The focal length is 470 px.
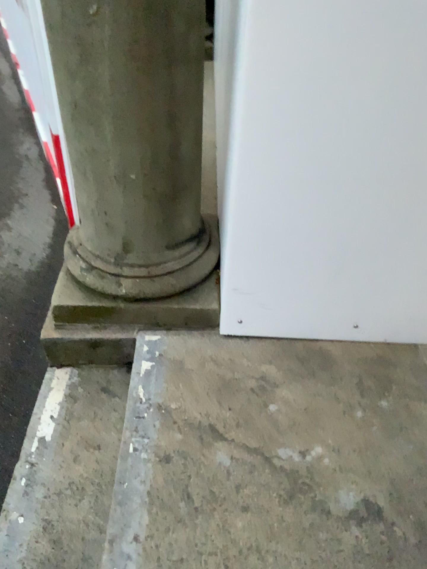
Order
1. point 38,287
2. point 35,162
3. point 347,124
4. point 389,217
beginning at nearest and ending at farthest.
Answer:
point 347,124, point 389,217, point 38,287, point 35,162

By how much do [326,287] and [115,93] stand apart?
2.73ft

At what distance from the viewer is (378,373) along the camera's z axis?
1511 mm

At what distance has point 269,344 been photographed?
5.23ft

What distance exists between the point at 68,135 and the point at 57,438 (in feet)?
3.03

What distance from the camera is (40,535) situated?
127 centimetres

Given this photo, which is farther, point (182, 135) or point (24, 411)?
point (24, 411)

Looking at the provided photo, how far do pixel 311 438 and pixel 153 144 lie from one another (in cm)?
94

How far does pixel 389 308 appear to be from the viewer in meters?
1.54

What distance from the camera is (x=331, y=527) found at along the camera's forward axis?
1.17 m

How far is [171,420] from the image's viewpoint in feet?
4.49

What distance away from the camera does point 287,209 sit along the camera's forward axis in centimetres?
128

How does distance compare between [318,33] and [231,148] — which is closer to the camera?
[318,33]

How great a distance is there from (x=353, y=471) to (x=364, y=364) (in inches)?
14.9

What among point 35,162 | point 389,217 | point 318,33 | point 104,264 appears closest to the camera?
point 318,33

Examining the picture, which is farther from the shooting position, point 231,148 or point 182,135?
point 182,135

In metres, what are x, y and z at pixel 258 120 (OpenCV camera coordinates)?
(0.11, -0.38, 1.11)

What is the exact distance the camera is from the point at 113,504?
51.9 inches

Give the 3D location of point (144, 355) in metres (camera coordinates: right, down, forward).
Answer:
(-0.22, 0.25, 1.53)

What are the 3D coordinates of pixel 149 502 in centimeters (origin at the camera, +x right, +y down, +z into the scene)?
(-16, 57, 120)

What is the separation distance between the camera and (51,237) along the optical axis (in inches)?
93.3

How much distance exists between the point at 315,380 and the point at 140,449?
58 cm

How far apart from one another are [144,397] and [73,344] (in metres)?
0.39
